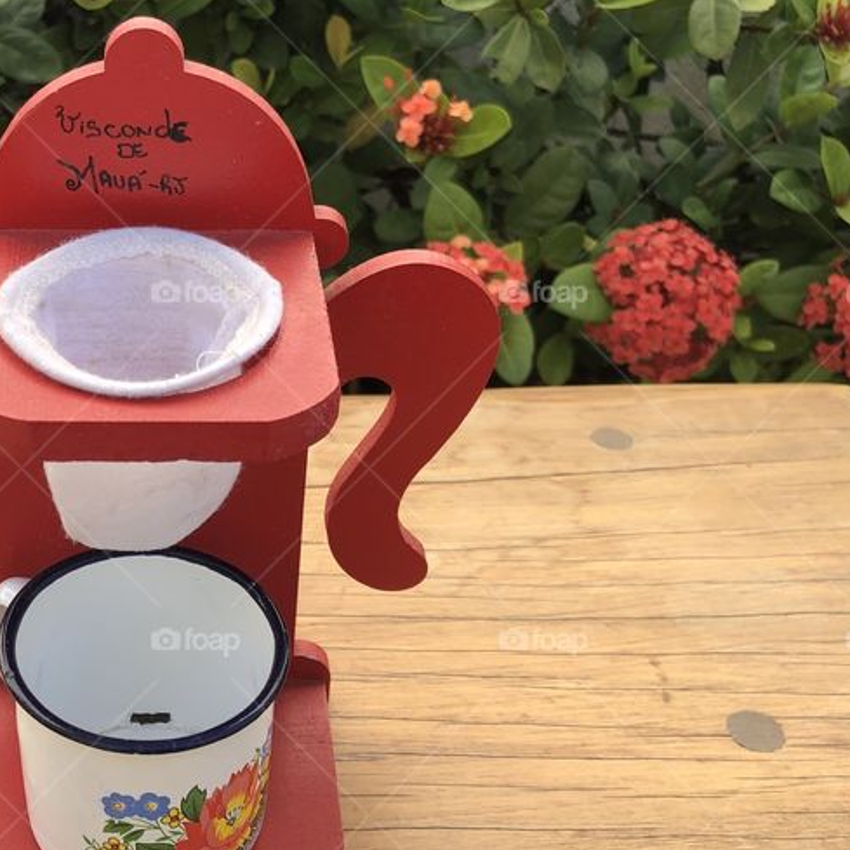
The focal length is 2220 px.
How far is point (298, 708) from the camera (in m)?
0.587
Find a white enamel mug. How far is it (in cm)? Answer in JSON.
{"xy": [143, 715], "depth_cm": 56.1}
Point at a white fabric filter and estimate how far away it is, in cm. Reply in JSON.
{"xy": [138, 313], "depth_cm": 51.7}
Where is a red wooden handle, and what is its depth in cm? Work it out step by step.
Position in the image: (425, 404)
Edge pixels: (369, 584), (428, 254)
Apparent size = √((428 - 369)² + (584 - 254)²) = 335 px
Actual size ≈ 8.1 cm
Distance = focal length · actual size / apparent size = 2220 · 8.1 / 335 = 53.7 cm
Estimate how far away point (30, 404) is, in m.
0.466
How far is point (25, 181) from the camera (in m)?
0.515
